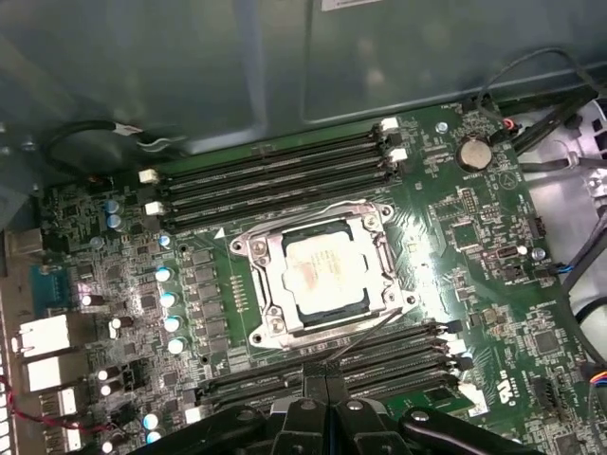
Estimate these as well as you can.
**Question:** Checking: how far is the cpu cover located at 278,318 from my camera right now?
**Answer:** Roughly 218 mm.

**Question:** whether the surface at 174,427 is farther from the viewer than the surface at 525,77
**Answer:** nope

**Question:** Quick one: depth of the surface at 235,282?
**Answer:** The camera is 225 mm from the surface at 235,282.

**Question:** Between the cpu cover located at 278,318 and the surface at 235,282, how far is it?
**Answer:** Just about 33 mm.

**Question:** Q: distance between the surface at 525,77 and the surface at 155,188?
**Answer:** 247 mm

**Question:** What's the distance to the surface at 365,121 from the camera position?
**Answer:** Its depth is about 244 mm.

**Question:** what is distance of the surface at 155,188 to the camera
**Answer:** 217 mm or so.

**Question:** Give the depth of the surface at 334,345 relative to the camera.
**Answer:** The depth is 219 mm.

